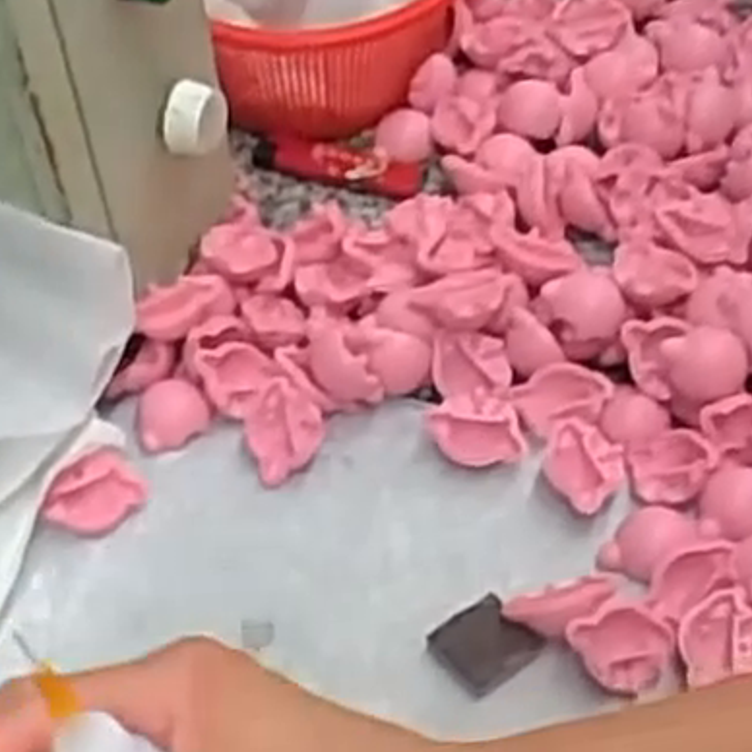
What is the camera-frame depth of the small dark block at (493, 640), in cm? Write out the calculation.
Edges: (463, 689), (526, 626)
Actual size across the view: about 3.0 cm
Size in pixels = sqrt((526 - 463)^2 + (689 - 626)^2) = 89 px
Focal length: about 1450 px
Distance from the camera = focal length * actual size / size in pixels = 1450 * 3.0 / 89 = 48.9 cm
